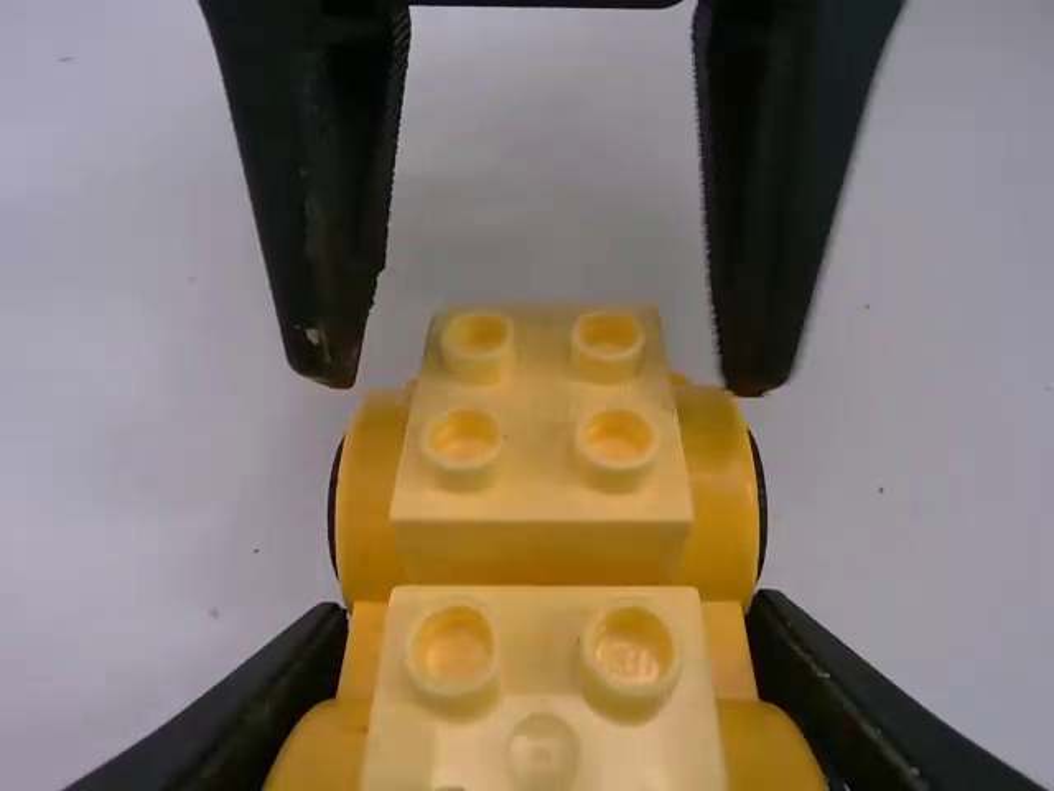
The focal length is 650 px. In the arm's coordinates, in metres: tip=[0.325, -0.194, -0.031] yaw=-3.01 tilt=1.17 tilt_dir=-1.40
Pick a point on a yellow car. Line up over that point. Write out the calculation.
Yellow car: at (544, 546)
Where the gripper would land: (544, 635)
Offset right in the image ~ 0.002 m
Offset up in the image ~ -0.001 m
Image right, in the arm's axes = (cos(yaw), sin(yaw)) = (cos(-3.01), sin(-3.01)) = (-0.991, -0.131)
Image up, in the arm's axes = (-sin(yaw), cos(yaw)) = (0.131, -0.991)
Move = offset right * image right + offset up * image up = 0.002 * (-0.991, -0.131) + (-0.001) * (0.131, -0.991) = (-0.002, 0.001) m
Target = tip + move = (0.325, -0.194) + (-0.002, 0.001) = (0.323, -0.193) m
Distance to move = sqrt((-0.002)**2 + 0.001**2) = 0.002 m
Lined up to begin with (within 0.02 m)? 0.002 < 0.02, so yes
